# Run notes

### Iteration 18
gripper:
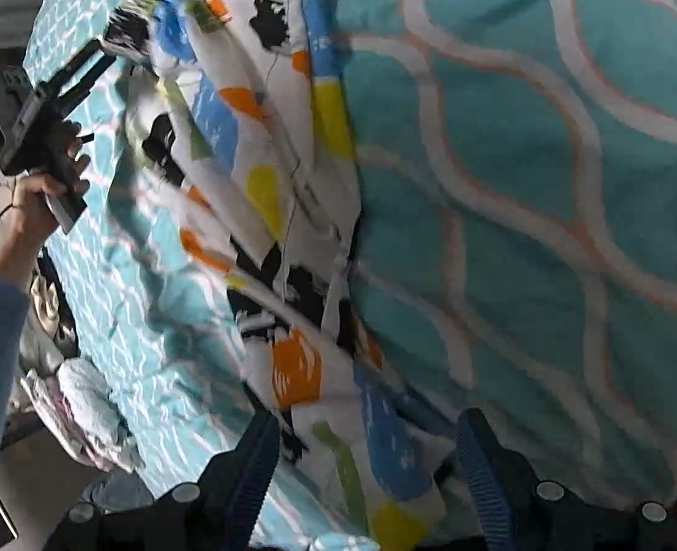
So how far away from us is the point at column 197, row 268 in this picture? 37.2 centimetres.
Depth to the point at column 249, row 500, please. 7.8 centimetres.

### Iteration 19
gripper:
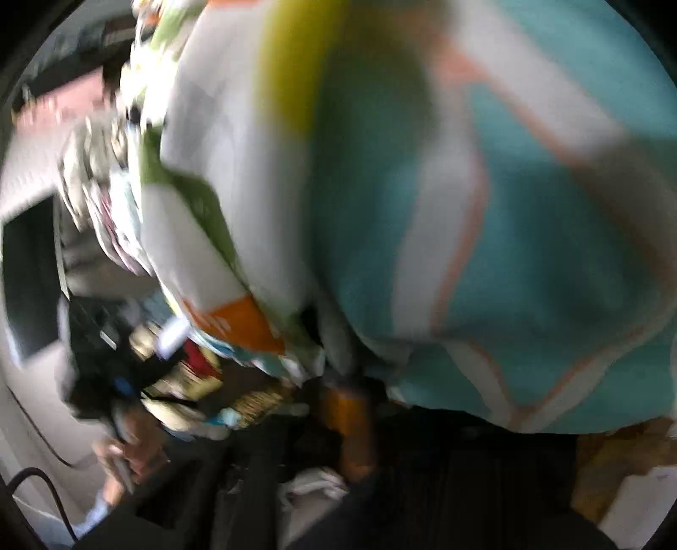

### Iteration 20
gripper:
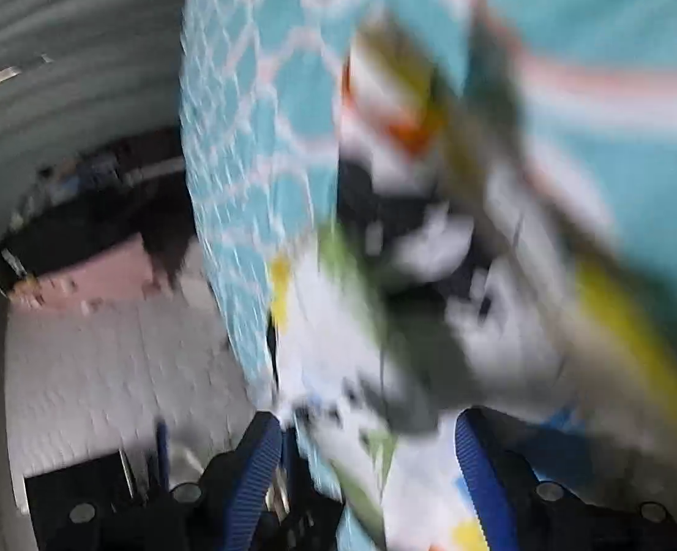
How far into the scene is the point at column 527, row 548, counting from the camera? 5.2 centimetres.
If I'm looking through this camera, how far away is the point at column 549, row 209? 9.9 centimetres.
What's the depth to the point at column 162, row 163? 191.4 centimetres.

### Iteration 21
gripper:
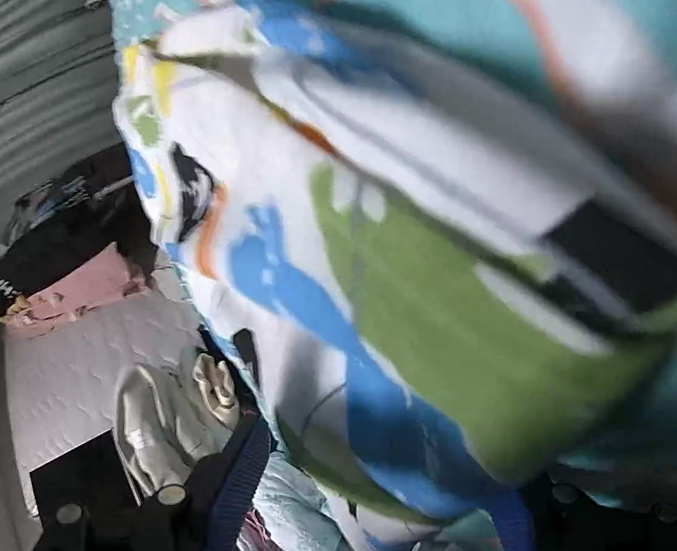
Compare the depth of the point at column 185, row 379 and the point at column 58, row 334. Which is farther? The point at column 58, row 334.
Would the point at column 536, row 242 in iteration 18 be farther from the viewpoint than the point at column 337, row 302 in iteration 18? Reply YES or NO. NO.

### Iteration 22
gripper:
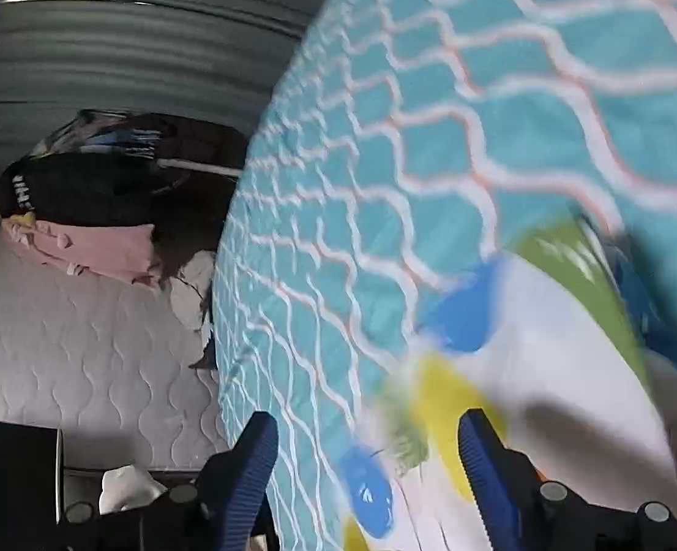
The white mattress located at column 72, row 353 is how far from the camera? 138.0 centimetres.
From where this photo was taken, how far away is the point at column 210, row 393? 159.7 centimetres.
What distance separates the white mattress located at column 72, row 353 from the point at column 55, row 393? 21.5 centimetres.
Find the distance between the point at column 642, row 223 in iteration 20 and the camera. 7.3 centimetres.
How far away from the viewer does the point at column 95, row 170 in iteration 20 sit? 173.2 centimetres.
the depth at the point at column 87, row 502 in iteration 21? 102.0 centimetres.
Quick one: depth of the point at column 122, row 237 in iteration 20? 165.4 centimetres.
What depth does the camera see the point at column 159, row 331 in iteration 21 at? 187.4 centimetres.
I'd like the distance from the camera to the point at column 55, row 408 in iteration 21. 151.5 centimetres.
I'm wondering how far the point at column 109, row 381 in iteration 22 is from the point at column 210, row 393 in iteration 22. 48.7 centimetres.
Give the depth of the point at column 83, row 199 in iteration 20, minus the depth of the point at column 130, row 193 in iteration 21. -45.4 centimetres.
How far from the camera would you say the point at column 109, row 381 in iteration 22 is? 139.1 centimetres.
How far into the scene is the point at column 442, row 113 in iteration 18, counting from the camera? 19.5 centimetres.
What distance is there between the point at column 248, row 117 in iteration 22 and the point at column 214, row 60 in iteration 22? 41.1 centimetres.
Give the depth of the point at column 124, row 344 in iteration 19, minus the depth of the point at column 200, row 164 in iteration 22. -168.0 centimetres.
